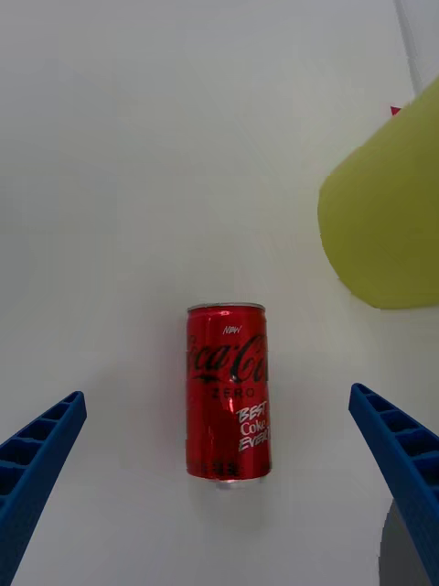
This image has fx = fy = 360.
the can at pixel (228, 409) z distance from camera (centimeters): 20.2
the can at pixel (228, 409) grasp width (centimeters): 4.8
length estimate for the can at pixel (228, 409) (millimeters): 99
